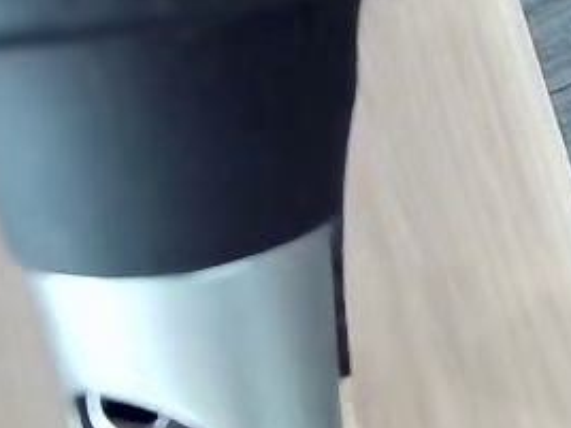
Compare the depth of the surface at 241,35 and the surface at 352,324. Which is farther? Reply in plain English.
The surface at 352,324 is deeper.

Determine whether the surface at 512,109 is positioned farther from the camera than the surface at 67,275. True or false?
true

I'd like the distance from the camera to the surface at 75,101. Reply in plain English.
Approximately 54 mm.

Find the distance between the surface at 197,218 and the camera. Reply in plain English.
Approximately 57 mm.

Measure the straight-line distance from the surface at 352,324 to the surface at 75,101. Reply in plain English.
~722 mm

depth of the surface at 282,120
Reply in plain English.
Estimated at 58 mm.

